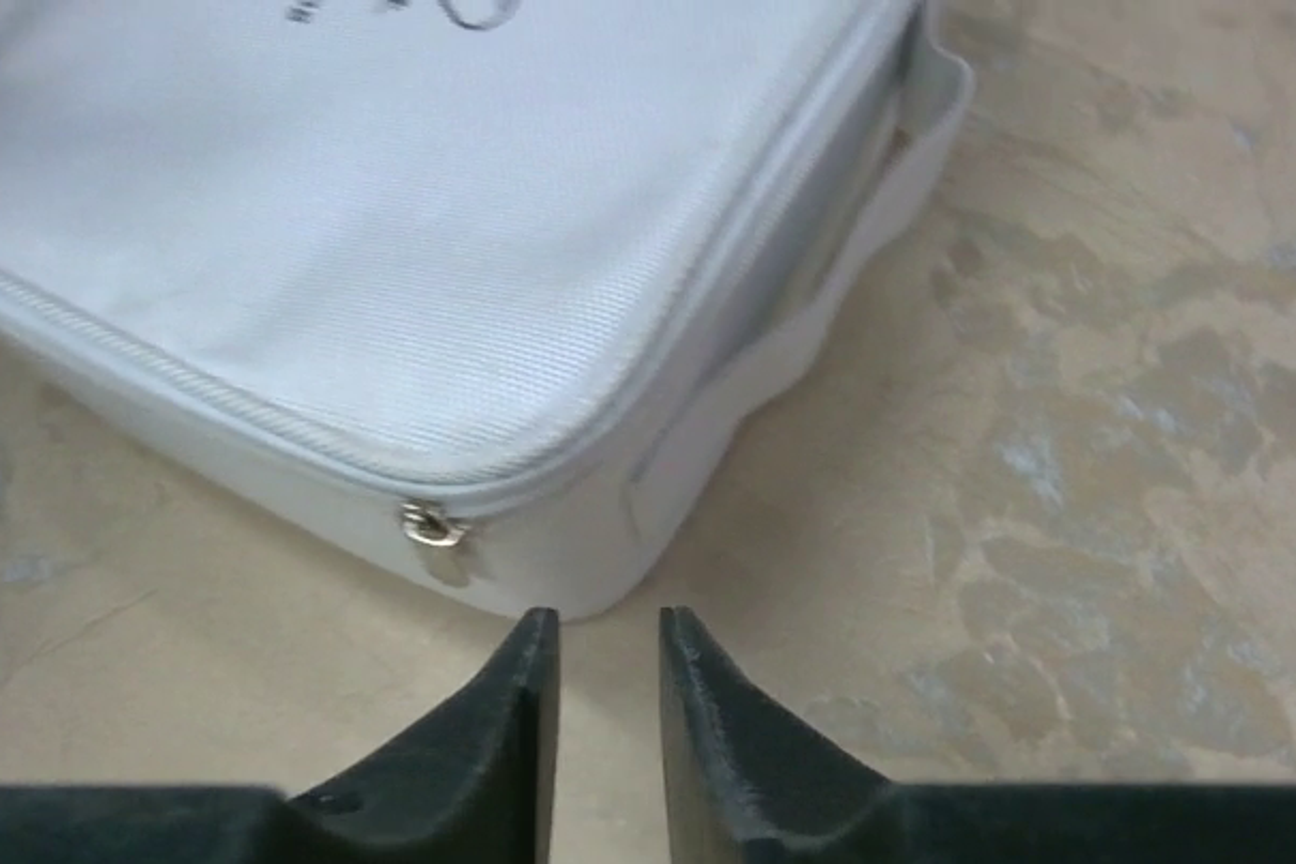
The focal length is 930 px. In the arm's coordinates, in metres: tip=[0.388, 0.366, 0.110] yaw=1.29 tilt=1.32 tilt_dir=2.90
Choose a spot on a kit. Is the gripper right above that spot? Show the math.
Kit: at (422, 251)
Where the gripper would land: (666, 742)
Gap right in the image ≈ -0.039 m
Gap up in the image ≈ 0.082 m
Image right, in the arm's axes = (cos(yaw), sin(yaw)) = (cos(1.29), sin(1.29)) = (0.277, 0.961)
Image up, in the arm's axes = (-sin(yaw), cos(yaw)) = (-0.961, 0.277)
Move = gap right × image right + gap up × image up = -0.039 × (0.277, 0.961) + 0.082 × (-0.961, 0.277) = (-0.090, -0.015) m
New position = tip + move = (0.388, 0.366) + (-0.090, -0.015) = (0.298, 0.351) m
Length of the move = √((-0.090)² + (-0.015)²) = 0.091 m
Lined up (within 0.02 m)? 0.091 ≥ 0.02, so no
